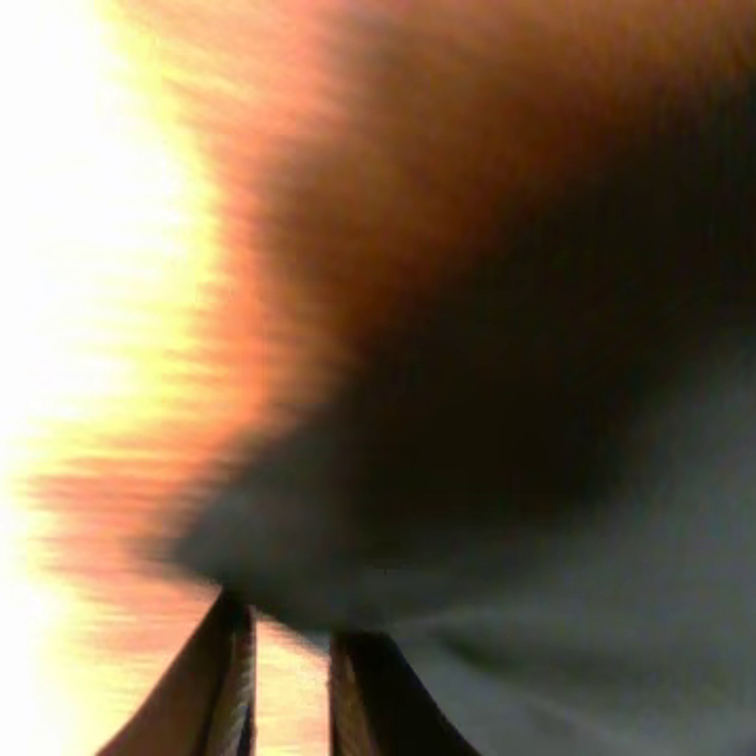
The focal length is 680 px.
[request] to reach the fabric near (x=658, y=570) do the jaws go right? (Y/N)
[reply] Y.
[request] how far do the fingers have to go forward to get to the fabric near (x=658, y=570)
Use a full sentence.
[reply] In the gripper's forward direction, the gap from the tips to the fabric near (x=658, y=570) measures 1.6 cm.
